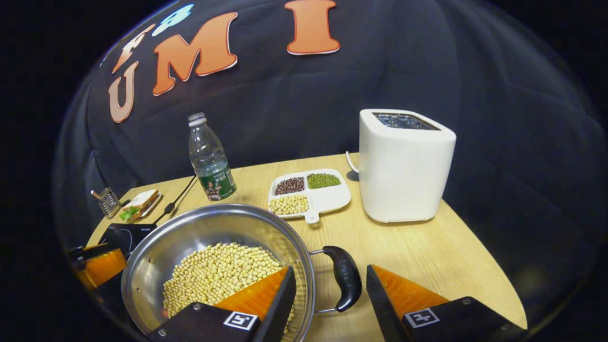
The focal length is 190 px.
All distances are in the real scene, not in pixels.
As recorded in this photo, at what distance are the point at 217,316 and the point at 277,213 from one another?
0.251m

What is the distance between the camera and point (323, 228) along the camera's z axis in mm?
275

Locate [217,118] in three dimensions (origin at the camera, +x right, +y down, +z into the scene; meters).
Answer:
(-0.280, -0.202, 0.571)

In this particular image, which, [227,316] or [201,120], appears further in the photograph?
[201,120]

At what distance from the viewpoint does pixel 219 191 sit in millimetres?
304

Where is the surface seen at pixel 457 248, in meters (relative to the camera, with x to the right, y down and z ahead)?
(0.199, 0.106, 0.172)

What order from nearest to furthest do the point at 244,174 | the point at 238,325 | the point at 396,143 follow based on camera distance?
the point at 238,325, the point at 396,143, the point at 244,174

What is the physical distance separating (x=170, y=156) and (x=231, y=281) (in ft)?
2.076

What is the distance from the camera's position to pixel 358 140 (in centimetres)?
61.5

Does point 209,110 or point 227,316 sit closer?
point 227,316

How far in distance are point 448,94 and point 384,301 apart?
0.766 meters

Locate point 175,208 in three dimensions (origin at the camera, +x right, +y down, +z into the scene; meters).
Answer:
(-0.344, 0.095, 0.422)

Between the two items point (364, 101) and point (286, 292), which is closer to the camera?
point (286, 292)

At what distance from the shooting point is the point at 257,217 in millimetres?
224

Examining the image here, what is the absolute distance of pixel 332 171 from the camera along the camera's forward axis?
421 mm

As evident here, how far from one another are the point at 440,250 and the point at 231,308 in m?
0.242

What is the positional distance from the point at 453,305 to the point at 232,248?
10.68 inches

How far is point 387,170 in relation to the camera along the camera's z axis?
0.228 m

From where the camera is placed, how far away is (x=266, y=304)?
0.276 ft

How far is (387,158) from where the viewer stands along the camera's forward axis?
0.725ft

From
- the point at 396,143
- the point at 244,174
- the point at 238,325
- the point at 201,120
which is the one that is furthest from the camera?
the point at 244,174

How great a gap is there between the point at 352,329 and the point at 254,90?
0.650 m

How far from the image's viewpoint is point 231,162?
25.49 inches
